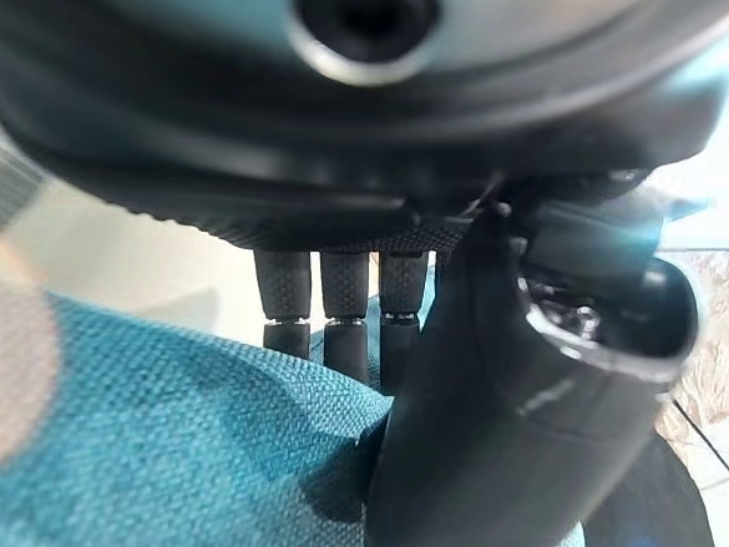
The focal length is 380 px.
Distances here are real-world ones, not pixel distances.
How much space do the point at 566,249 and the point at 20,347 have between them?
0.090 m

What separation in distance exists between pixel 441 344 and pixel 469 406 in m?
0.012

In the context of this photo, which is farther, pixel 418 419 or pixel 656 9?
pixel 418 419

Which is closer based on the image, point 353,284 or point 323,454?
point 323,454

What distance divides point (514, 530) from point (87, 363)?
8.2 centimetres

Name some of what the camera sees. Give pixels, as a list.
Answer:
- blue cloth (156,452)

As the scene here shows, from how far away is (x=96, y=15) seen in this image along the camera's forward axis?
0.148 ft

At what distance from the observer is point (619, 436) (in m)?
0.053

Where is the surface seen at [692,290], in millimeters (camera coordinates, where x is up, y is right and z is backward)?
(-3, 53, -58)

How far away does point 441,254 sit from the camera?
0.085 meters

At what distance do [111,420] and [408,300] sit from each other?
0.299 feet

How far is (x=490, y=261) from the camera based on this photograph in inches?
2.39

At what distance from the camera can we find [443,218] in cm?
6.9

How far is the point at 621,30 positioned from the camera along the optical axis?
0.147 feet

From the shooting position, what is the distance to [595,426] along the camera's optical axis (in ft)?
0.171

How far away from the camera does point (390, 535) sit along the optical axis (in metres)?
0.077

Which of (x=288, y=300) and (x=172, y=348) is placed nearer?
(x=172, y=348)

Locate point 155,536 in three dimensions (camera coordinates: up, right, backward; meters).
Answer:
(-0.046, -0.037, -0.066)
